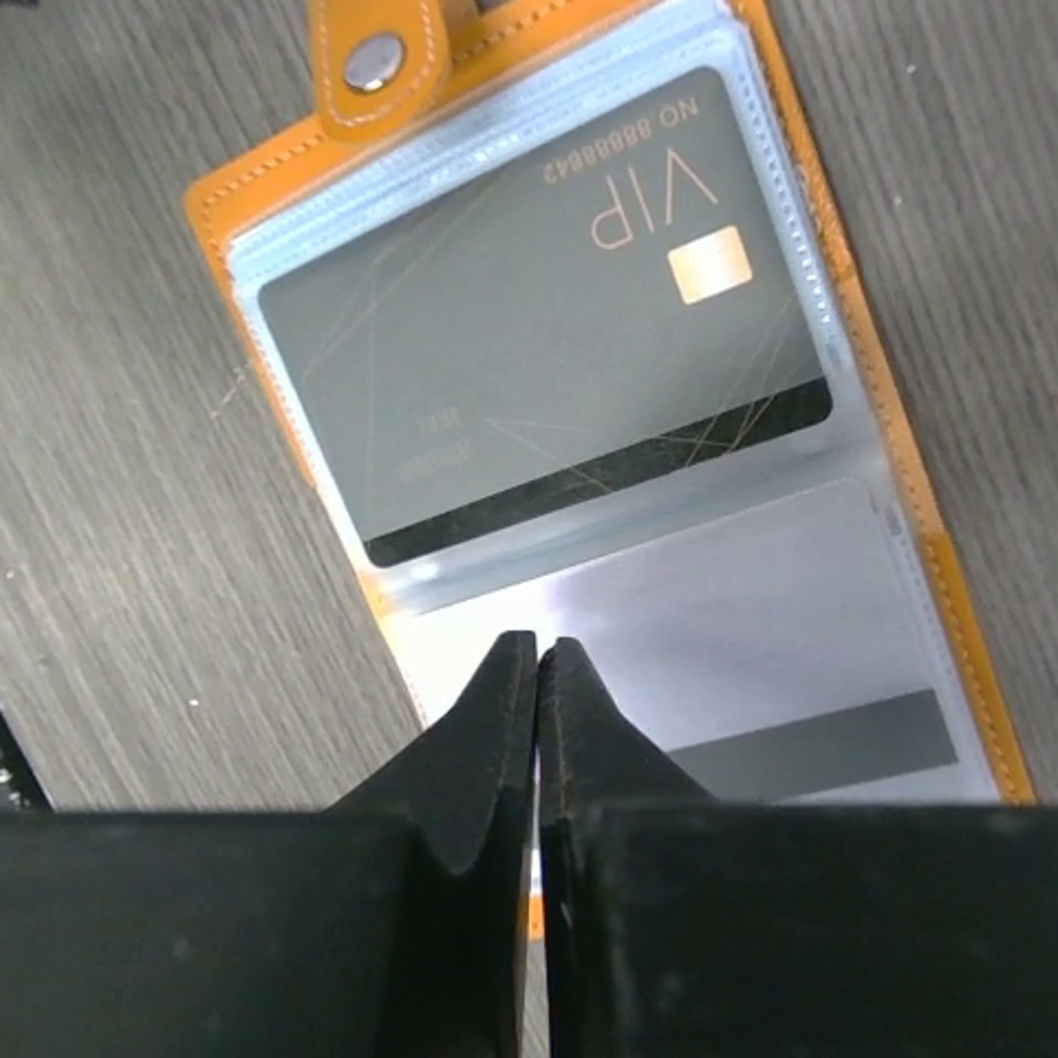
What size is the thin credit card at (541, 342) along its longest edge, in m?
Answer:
Approximately 0.084 m.
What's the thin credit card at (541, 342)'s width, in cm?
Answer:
Approximately 5.3 cm.
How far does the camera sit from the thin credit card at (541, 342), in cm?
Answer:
The camera is 15.1 cm from the thin credit card at (541, 342).
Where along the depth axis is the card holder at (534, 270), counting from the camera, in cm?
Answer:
Approximately 14.8 cm.
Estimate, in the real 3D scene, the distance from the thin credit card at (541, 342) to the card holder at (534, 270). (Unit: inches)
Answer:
It comes to 0.4 in.
